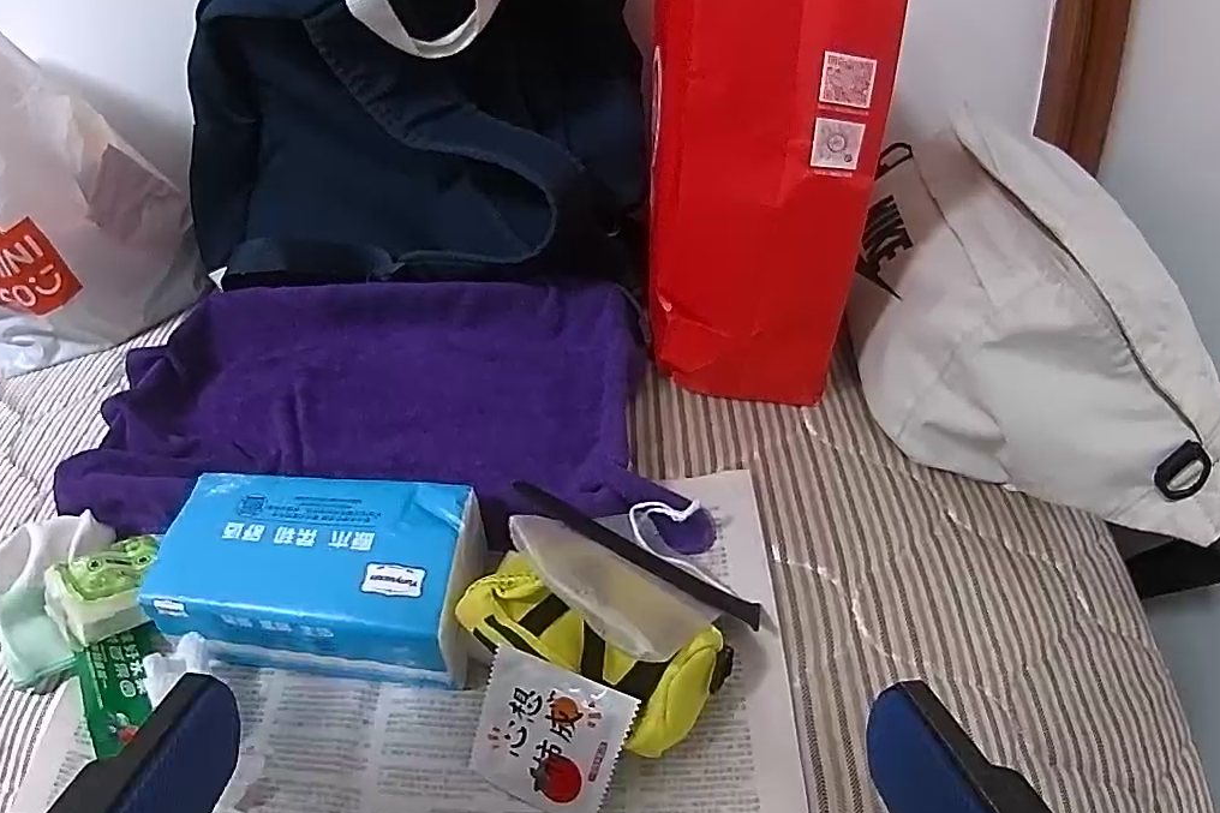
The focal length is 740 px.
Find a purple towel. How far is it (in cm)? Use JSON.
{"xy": [489, 387], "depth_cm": 48.2}
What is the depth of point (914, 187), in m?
0.460
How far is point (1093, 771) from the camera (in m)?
0.274
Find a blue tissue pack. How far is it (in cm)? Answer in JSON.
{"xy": [335, 577], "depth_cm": 31.3}
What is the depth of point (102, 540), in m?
0.389
